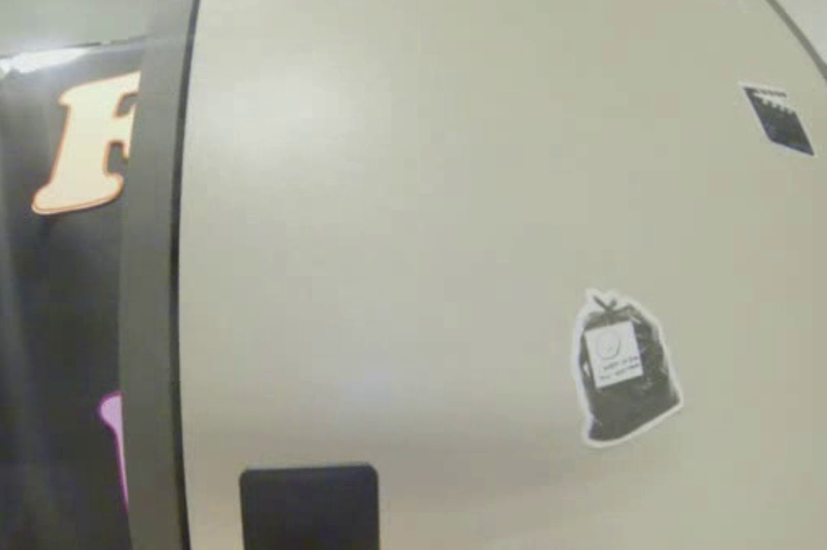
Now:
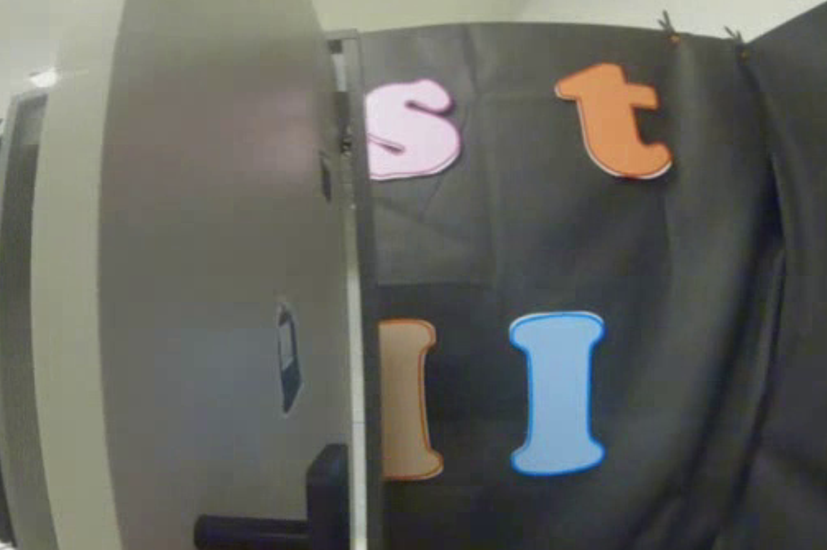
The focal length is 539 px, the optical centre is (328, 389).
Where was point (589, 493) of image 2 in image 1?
hidden
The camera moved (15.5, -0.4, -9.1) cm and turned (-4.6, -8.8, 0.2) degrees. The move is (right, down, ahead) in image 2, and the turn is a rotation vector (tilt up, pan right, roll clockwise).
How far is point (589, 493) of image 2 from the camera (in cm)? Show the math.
Match in image 1: hidden, so can't triangulate
Depth ≈ 33.8 cm
